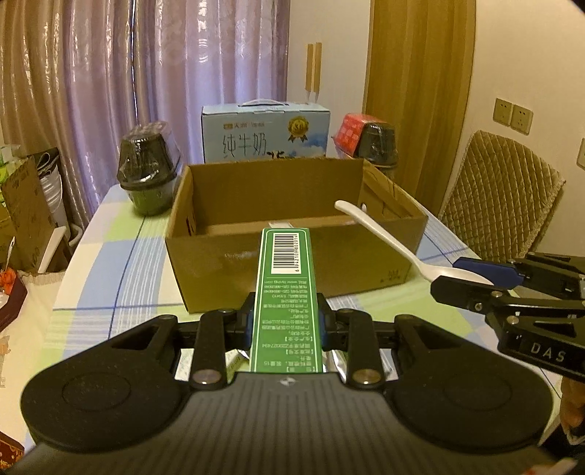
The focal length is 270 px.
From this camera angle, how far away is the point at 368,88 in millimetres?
718

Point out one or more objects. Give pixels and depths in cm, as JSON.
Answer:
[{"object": "green carton", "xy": [287, 292], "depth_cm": 12.7}, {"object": "checked tablecloth", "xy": [110, 263], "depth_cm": 41.4}, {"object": "open box", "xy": [237, 262], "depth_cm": 31.4}]

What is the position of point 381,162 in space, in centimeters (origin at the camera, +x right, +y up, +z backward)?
(21.8, 16.5, -60.0)

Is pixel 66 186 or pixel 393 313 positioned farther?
pixel 66 186

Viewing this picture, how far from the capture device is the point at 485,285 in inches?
5.17

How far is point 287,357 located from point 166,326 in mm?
47

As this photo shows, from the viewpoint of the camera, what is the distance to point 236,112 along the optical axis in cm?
50.7

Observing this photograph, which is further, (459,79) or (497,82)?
(459,79)

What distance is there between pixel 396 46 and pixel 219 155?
0.65 m

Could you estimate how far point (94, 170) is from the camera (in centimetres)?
125.6

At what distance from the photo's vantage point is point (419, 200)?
105.8 cm

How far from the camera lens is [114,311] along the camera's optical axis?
334mm

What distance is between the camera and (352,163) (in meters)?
0.50

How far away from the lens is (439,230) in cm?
55.4

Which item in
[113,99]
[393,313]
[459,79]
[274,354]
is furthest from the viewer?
[113,99]

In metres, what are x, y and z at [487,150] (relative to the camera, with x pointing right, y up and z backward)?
(0.726, 0.300, -0.770)

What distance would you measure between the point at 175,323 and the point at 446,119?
3.695 feet

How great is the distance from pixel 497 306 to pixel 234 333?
13.7 cm
